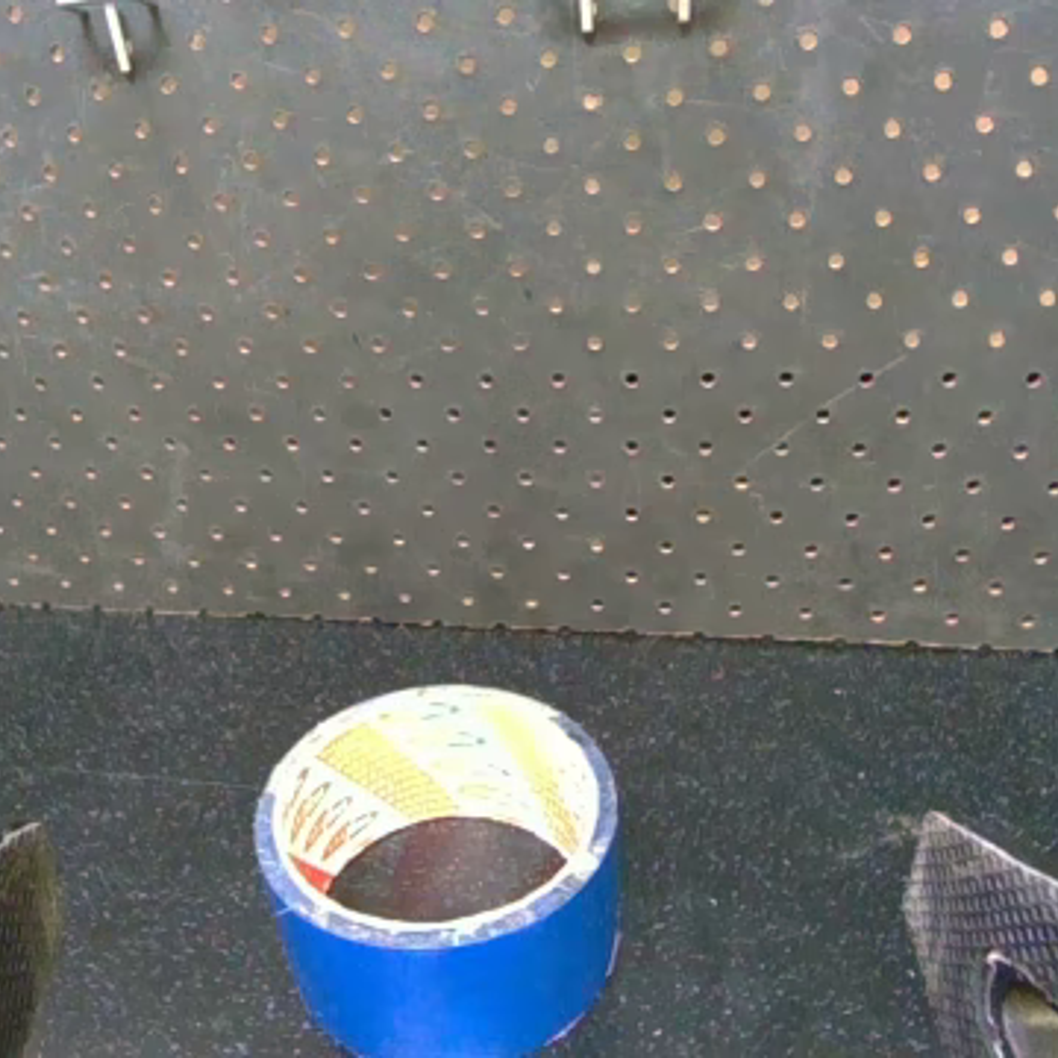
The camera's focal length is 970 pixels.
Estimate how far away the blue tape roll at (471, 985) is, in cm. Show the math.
Real span ~ 8.5 cm
Edges: (263, 872), (618, 872)
Span in the image = 618 - 263 = 355 px
Depth = focal length * real span / span in the image = 970 * 8.5 / 355 = 23.2 cm
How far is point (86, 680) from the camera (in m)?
0.382
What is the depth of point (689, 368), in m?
0.326
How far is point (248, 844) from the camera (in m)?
0.302
